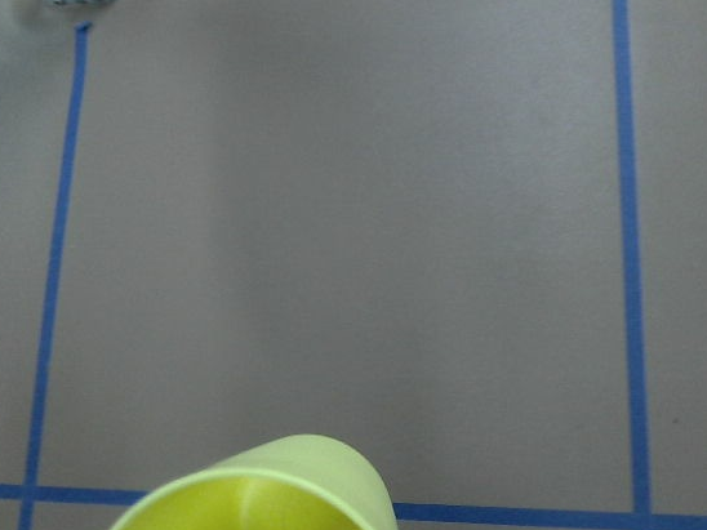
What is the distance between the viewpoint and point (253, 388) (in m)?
0.396

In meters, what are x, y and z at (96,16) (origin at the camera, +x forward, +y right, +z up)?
(0.476, -0.206, 0.200)

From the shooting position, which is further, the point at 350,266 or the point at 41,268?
the point at 41,268

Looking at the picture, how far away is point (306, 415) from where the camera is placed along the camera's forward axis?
0.387 metres

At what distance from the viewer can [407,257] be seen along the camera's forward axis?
39.8cm

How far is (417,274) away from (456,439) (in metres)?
0.107

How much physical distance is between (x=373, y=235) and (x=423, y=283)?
0.047 metres

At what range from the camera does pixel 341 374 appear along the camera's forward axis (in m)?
0.389

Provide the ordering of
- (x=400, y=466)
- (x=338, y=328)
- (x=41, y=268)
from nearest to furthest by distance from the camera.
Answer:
(x=400, y=466) → (x=338, y=328) → (x=41, y=268)

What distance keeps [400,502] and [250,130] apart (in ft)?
0.900

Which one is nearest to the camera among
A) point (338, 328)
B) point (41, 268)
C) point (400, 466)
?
point (400, 466)

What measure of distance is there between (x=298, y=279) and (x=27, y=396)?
21.1 centimetres

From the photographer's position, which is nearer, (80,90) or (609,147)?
(609,147)

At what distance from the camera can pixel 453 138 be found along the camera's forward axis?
1.343 ft

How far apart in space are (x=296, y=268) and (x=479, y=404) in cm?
15.0

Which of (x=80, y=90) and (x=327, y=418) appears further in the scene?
(x=80, y=90)

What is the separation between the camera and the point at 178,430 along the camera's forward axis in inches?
15.69

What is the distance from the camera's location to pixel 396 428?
1.235 feet

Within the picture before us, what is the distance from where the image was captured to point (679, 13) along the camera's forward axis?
40.1cm

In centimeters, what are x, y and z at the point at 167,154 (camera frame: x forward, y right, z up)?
(44.2, -13.8, 8.2)

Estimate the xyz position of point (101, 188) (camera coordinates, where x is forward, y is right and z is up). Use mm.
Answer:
(445, -188, 57)

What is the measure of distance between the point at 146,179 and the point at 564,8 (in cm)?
32.3

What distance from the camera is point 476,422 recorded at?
0.370 m
